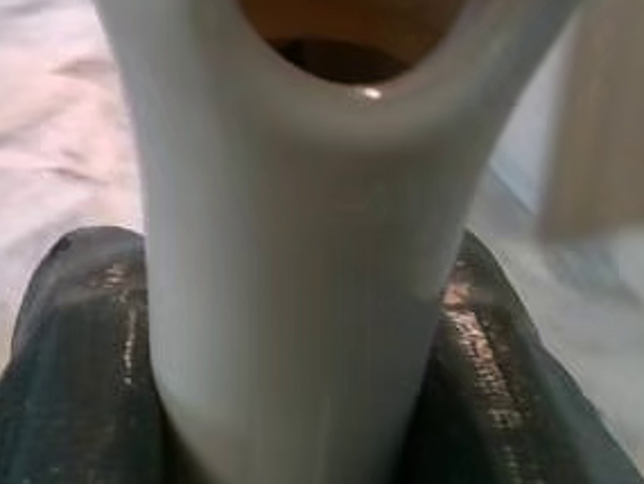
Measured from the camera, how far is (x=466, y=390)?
70mm

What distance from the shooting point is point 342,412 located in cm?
6.4

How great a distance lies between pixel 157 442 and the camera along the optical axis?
0.216ft

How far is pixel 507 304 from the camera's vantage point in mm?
82

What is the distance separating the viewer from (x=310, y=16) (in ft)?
0.21

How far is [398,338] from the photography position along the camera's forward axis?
0.06 metres

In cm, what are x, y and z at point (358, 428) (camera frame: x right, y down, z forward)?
(0.2, 1.3, 6.5)

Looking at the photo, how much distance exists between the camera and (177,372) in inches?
2.50

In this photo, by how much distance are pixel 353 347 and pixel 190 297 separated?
1.1cm

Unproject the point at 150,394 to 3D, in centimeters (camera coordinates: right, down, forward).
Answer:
(-1.3, 1.1, 6.7)

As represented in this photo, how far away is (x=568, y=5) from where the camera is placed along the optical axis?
0.06 m

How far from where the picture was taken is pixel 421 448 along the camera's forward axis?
7.2 centimetres

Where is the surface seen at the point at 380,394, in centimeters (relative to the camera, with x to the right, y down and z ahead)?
(0.4, 1.0, 6.4)
